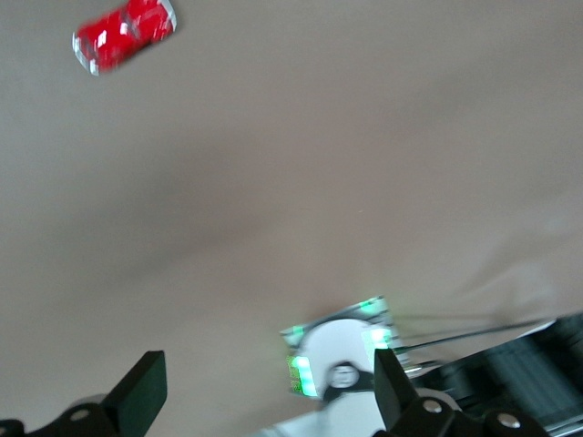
I need the approach-axis distance from the fingertips to the red beetle toy.
Answer: 25.5cm
does the tool need to go right to center on the red beetle toy
Answer: no
